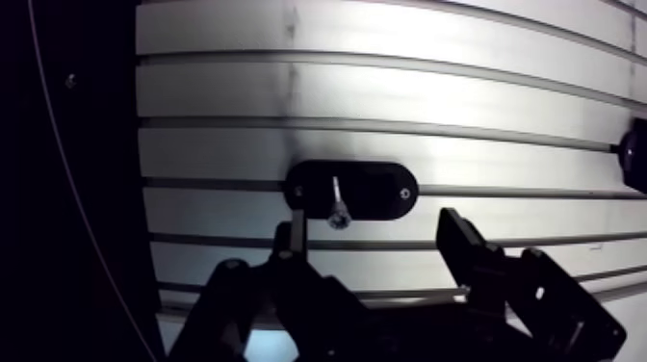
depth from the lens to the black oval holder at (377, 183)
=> Approx. 0.275 metres.
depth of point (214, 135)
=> Approx. 0.275 metres.
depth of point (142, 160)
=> Approx. 0.279 metres.
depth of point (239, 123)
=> Approx. 0.278 metres.
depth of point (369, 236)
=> Approx. 0.301 metres.
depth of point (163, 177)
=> Approx. 0.289 metres.
